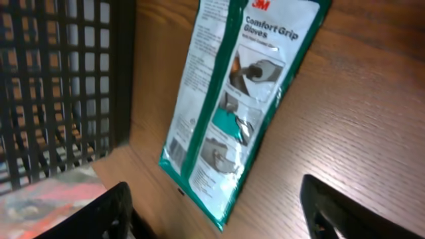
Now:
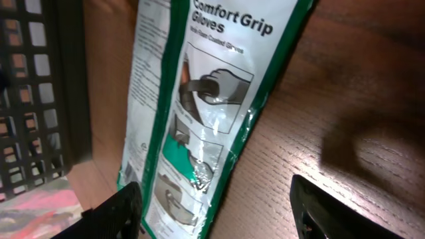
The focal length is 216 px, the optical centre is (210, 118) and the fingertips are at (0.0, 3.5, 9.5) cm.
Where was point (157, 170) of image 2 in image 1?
[204, 137]
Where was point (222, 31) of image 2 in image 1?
[265, 37]
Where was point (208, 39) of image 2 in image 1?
[255, 42]
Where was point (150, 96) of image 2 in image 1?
[202, 83]
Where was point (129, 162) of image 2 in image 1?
[174, 138]
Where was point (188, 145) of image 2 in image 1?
[236, 112]
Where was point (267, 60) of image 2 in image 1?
[293, 54]
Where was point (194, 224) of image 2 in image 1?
[235, 171]
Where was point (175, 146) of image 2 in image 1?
[225, 114]
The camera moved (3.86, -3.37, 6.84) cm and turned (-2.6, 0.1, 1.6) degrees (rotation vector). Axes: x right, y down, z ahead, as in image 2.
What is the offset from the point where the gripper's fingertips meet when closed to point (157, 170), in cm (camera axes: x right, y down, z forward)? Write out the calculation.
Match in image 1: (204, 137)
Lens distortion: small
Without the rotation = (204, 137) rotated by (2.6, -0.1, -1.6) degrees = (204, 127)
Shift in x = 204 - 157 = 47 px
Pixels from centre = 204 - 210 = -6 px
Depth = (focal length * move right - pixels from centre * move ahead) / shift = (216 * 3.86 - (-6) * 6.84) / 47 = (833.76 - (-41.04)) / 47 = 874.8 / 47 = 18.6 cm
Right of the camera = (x - centre x) * depth / focal length = (157 - 210) * 18.6 / 216 = -4.6 cm
Down from the camera = (y - centre y) * depth / focal length = (170 - 118) * 18.6 / 216 = 4.5 cm
Offset = (right, down, depth) - fingertips = (-4.6, 4.5, 18.6) - (0.0, 3.5, 9.5) = (-4.6, 1.0, 9.1) cm
Is that point where the fingertips would close? no
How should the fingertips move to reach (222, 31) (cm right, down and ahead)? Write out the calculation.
Match in image 1: (265, 37)
Lens distortion: small
Without the rotation = (265, 37) rotated by (2.6, -0.1, -1.6) degrees = (263, 24)
Shift in x = 263 - 222 = 41 px
Pixels from centre = 263 - 210 = 53 px
Depth = (focal length * move right - pixels from centre * move ahead) / shift = (216 * 3.86 - 53 * 6.84) / 41 = (833.76 - 362.52) / 41 = 471.24 / 41 = 11.5 cm
Right of the camera = (x - centre x) * depth / focal length = (222 - 210) * 11.5 / 216 = 0.6 cm
Down from the camera = (y - centre y) * depth / focal length = (31 - 118) * 11.5 / 216 = -4.6 cm
Offset = (right, down, depth) - fingertips = (0.6, -4.6, 11.5) - (0.0, 3.5, 9.5) = (0.6, -8.1, 2.0) cm
Is that point where the fingertips would close? no
